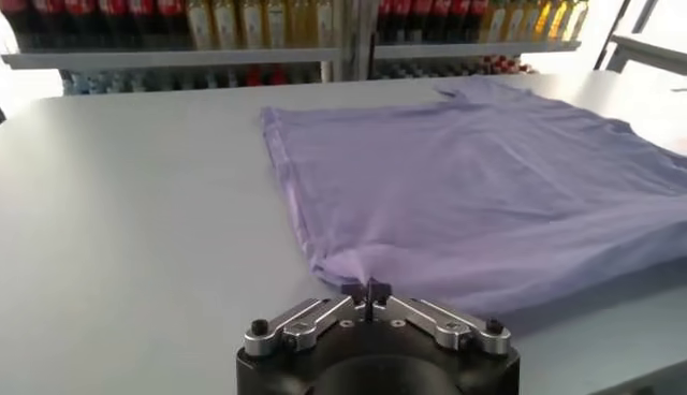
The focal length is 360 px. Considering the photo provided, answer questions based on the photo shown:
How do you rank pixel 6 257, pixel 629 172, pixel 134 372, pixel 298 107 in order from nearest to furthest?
pixel 134 372, pixel 6 257, pixel 629 172, pixel 298 107

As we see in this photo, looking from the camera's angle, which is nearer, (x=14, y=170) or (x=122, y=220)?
(x=122, y=220)

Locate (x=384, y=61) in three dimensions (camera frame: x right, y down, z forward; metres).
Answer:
(0.161, -0.552, 1.381)

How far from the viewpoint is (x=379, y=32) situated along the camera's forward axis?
1.152 m

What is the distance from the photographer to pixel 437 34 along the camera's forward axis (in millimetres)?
1207

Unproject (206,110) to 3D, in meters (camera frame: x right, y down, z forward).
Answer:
(-0.210, -0.142, 0.540)

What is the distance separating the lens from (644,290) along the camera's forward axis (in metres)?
0.306

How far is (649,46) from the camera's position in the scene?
111.7 centimetres

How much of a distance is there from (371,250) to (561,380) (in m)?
0.158

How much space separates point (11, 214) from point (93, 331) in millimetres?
185

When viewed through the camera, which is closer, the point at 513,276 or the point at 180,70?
the point at 513,276

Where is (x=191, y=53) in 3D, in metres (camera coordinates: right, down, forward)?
(-0.434, -0.427, 1.003)

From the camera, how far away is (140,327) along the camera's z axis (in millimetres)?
252

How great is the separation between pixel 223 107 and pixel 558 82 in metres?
0.690

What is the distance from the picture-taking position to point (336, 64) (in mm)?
1146

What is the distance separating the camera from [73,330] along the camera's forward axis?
0.248 m

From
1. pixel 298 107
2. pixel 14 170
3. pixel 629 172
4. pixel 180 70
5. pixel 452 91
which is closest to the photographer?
pixel 14 170

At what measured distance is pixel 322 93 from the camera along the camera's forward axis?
618 mm

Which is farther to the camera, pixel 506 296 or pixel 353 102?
pixel 353 102

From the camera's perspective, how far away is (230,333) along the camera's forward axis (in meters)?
0.254

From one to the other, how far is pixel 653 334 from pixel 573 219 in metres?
0.122

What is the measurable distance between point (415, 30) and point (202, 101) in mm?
876

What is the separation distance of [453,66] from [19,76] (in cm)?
163.9
